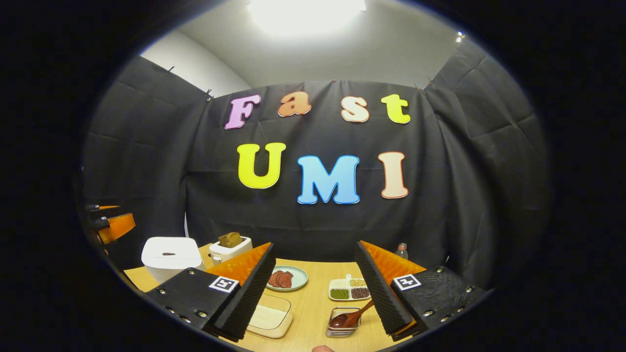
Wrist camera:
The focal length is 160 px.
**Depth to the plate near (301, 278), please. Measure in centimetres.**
53.1 cm

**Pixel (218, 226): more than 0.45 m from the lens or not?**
yes

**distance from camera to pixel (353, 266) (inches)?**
25.2 in

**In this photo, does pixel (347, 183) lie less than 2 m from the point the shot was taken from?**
yes

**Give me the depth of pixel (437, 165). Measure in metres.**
0.738 m

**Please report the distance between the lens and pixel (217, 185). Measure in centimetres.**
88.8 cm

